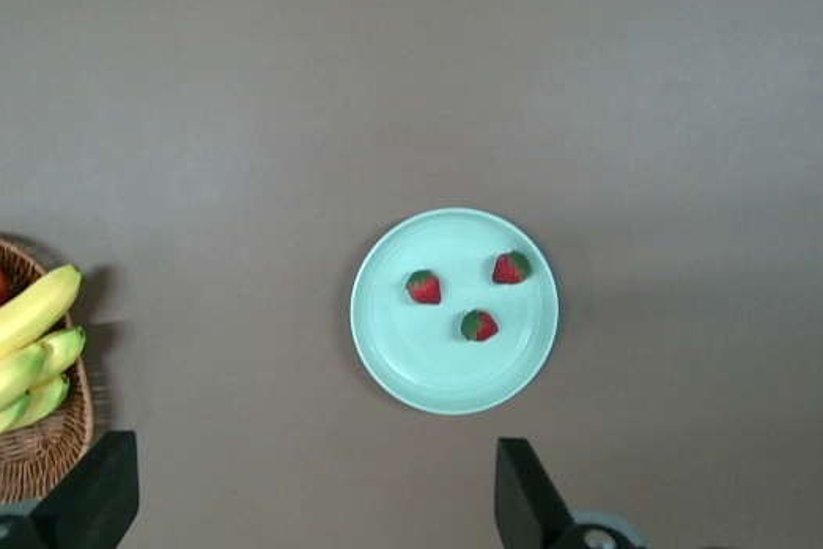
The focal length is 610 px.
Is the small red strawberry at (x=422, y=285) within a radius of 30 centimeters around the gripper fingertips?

no

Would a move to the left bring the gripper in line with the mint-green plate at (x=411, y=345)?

no

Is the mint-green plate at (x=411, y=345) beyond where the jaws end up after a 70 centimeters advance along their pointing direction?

no

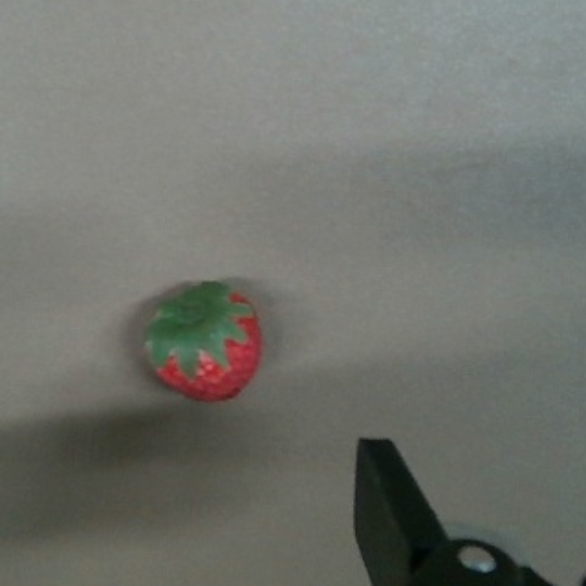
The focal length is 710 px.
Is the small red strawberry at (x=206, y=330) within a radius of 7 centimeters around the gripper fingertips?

yes

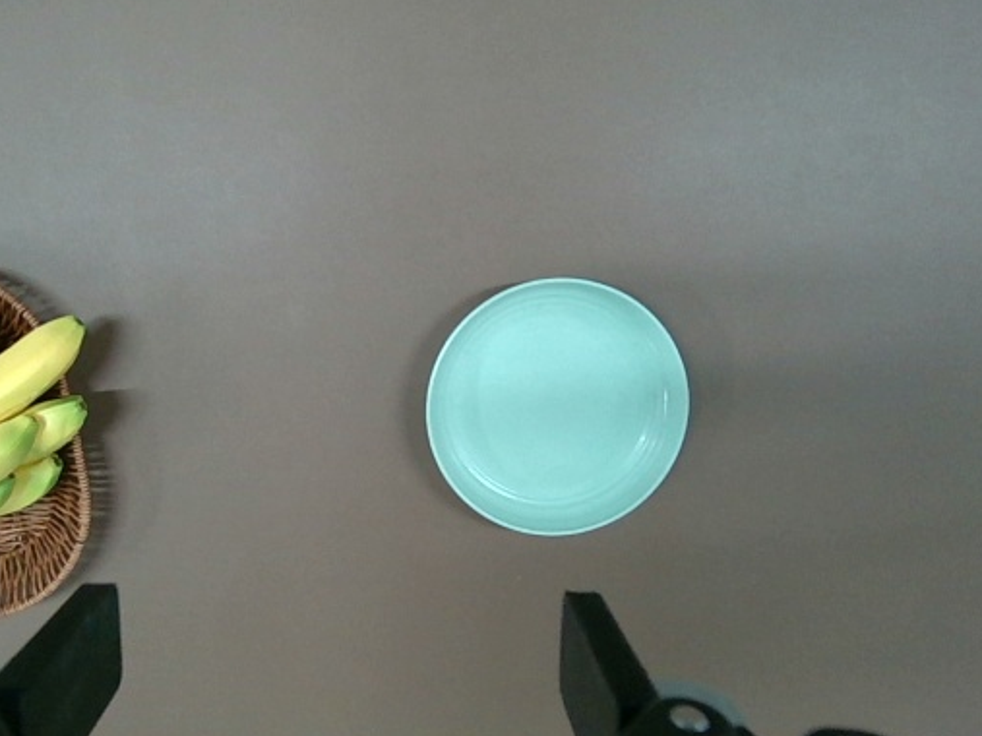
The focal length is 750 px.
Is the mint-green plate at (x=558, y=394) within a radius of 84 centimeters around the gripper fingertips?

yes

